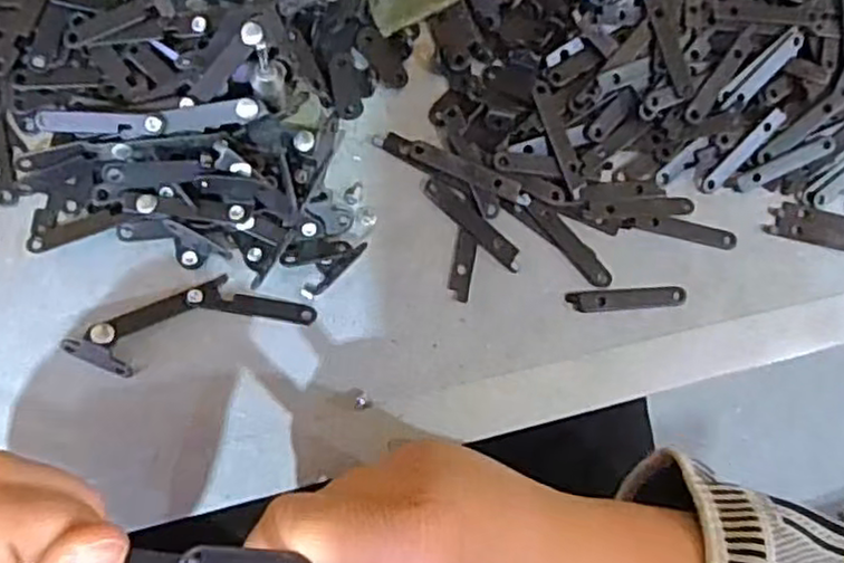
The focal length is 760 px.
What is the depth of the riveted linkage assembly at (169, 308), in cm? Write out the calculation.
Edges: (81, 360), (299, 301)
Physical span ~ 9.0 cm
Span in the image = sqrt((299 - 81)**2 + (360 - 301)**2) = 226 px
Distance from the camera = focal length * physical span / span in the image = 760 * 9.0 / 226 = 30.3 cm
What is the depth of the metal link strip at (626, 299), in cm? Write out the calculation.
Edges: (567, 303), (687, 296)
Physical span ~ 5.3 cm
Span in the image = sqrt((687 - 567)**2 + (303 - 296)**2) = 120 px
Distance from the camera = focal length * physical span / span in the image = 760 * 5.3 / 120 = 33.6 cm
